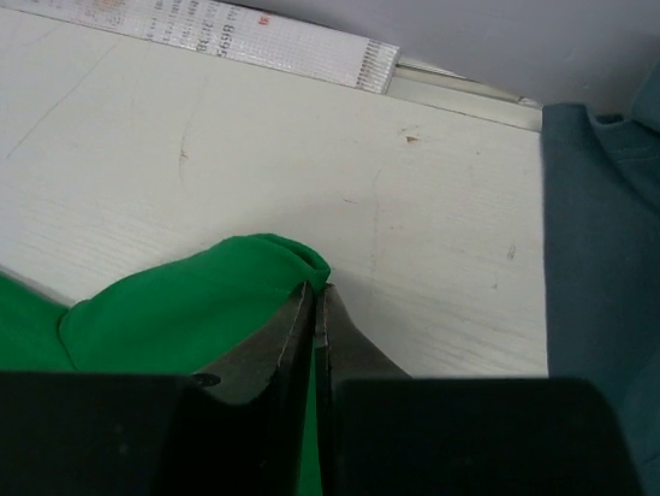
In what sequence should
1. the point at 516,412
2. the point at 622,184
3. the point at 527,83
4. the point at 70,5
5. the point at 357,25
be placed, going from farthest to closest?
the point at 70,5
the point at 357,25
the point at 527,83
the point at 622,184
the point at 516,412

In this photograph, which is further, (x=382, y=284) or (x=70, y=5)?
(x=70, y=5)

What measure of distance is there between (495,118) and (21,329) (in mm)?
294

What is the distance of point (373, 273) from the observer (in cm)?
24.8

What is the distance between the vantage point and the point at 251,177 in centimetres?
27.0

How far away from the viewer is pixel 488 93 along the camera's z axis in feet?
0.914

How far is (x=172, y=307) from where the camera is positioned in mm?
223

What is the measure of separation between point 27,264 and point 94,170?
0.069 m

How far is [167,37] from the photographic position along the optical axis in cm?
31.3

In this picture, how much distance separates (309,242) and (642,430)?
17.0cm

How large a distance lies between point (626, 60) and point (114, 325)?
0.927 feet

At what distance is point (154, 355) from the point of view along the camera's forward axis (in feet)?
0.752

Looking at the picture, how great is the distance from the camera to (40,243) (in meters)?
0.283

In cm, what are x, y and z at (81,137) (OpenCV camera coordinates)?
(-15.6, -6.9, 29.4)

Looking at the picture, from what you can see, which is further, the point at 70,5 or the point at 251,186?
the point at 70,5

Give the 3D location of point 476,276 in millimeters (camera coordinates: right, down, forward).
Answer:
(75, 14, 240)

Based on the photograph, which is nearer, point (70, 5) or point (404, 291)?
point (404, 291)

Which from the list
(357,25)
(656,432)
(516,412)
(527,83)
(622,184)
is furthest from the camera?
(357,25)

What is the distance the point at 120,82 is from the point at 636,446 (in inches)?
13.02

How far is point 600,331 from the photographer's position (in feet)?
0.721

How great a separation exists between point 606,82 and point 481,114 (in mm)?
64

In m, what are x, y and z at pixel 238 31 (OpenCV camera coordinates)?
(-0.059, -0.140, 0.303)

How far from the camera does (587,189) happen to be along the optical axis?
0.771ft
